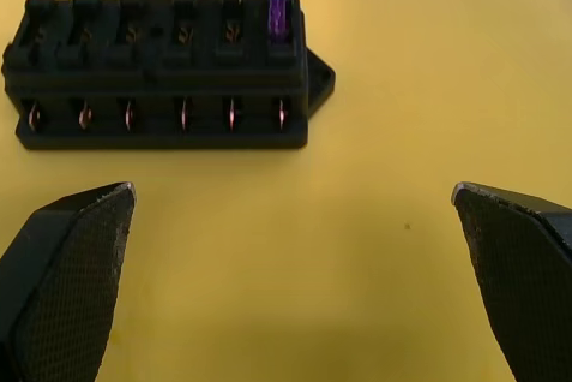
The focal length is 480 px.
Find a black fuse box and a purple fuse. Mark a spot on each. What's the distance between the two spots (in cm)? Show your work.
Black fuse box: at (132, 71), depth ≈ 13.5 cm
Purple fuse: at (278, 21), depth ≈ 13.9 cm
Difference in the image plane ≈ 4.5 cm
Depth difference = 13.9 - 13.5 = 0.4 cm
Distance = √(difference in the image plane² + depth difference²) = √(4.5² + 0.4²) = 4.5 cm
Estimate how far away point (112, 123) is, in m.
0.147
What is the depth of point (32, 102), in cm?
14.6
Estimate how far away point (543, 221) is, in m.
0.073
